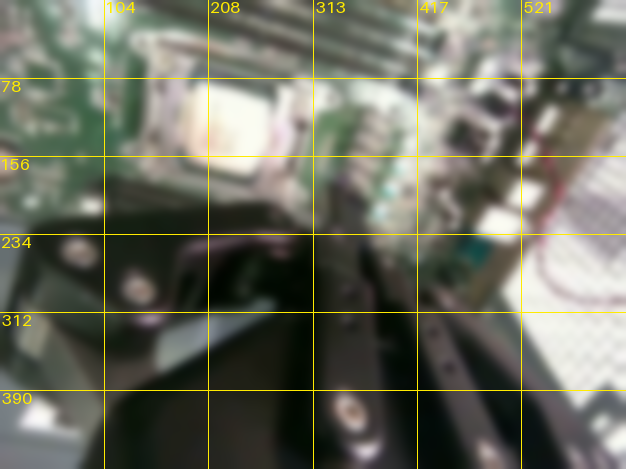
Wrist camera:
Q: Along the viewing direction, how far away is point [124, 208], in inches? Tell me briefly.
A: Around 9.1 inches.
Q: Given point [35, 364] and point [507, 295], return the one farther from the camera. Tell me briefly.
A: Point [507, 295], by depth.
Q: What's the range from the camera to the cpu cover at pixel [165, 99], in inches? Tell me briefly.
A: Maybe 7.8 inches.
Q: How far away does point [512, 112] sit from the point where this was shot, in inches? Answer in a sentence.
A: I'd estimate 7.6 inches.
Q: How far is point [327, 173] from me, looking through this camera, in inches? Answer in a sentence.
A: The camera is 9.0 inches from point [327, 173].
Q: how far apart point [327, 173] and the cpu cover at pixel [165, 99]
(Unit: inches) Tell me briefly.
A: Roughly 3.6 inches in a straight line.
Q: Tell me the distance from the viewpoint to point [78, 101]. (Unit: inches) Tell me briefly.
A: Looks like 8.0 inches.
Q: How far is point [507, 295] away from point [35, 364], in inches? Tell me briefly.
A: Just about 8.4 inches.
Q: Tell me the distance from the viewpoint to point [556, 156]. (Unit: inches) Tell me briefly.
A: Maybe 8.2 inches.
